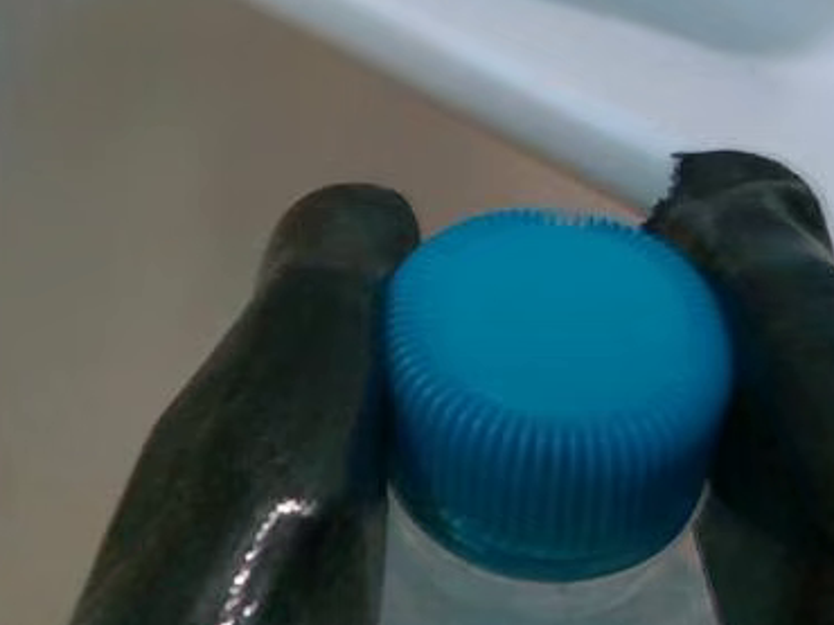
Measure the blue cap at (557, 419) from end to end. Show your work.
Actual size ≈ 2.9 cm
Endpoints: (557, 215), (557, 578)
Size in pixels = 578 − 215 = 363 px
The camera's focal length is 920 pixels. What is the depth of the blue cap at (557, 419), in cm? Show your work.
Depth = focal length × actual size ÷ size in pixels = 920 × 2.9 ÷ 363 = 7.3 cm
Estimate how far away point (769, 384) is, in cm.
6.5
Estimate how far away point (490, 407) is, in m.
0.066
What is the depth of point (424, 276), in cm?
7.5
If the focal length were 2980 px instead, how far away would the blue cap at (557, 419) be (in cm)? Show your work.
Depth = focal length × actual size ÷ size in pixels = 2980 × 2.9 ÷ 363 = 23.8 cm
